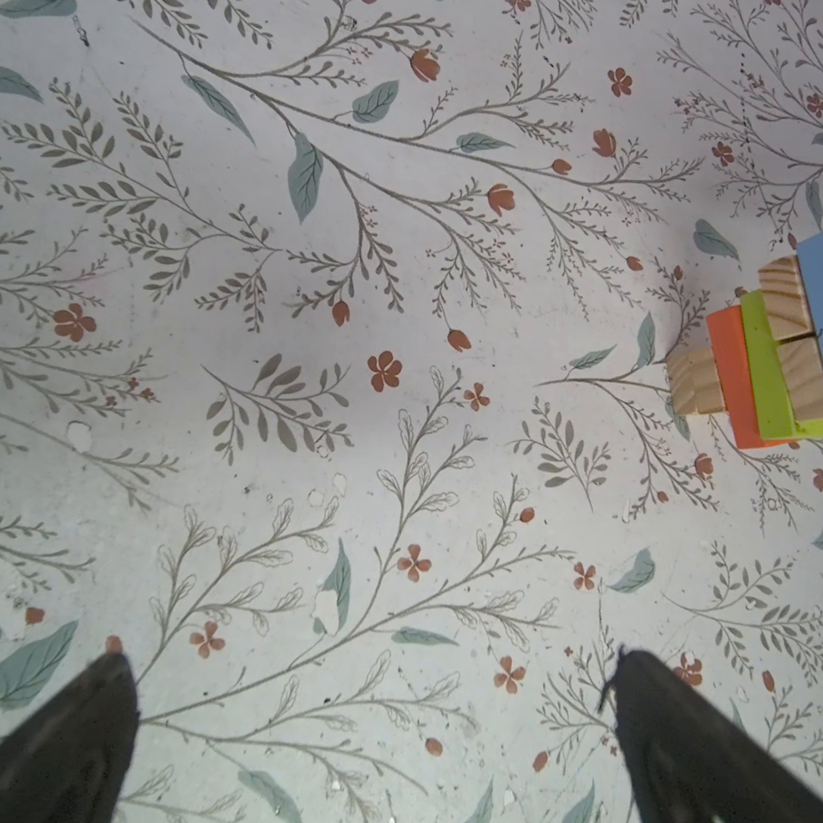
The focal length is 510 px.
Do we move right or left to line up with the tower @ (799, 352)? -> For the tower @ (799, 352), it's right.
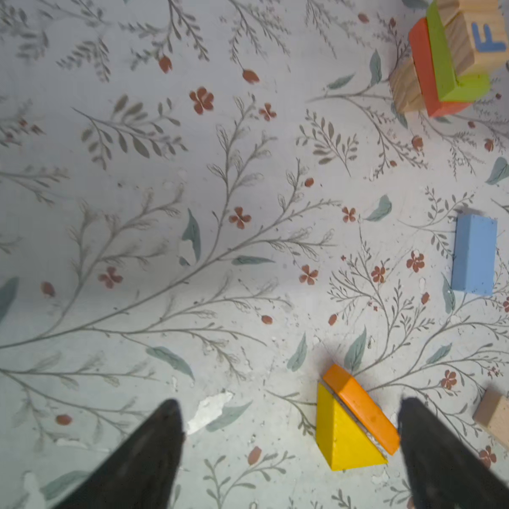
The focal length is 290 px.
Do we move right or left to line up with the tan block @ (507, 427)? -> For the tan block @ (507, 427), it's right.
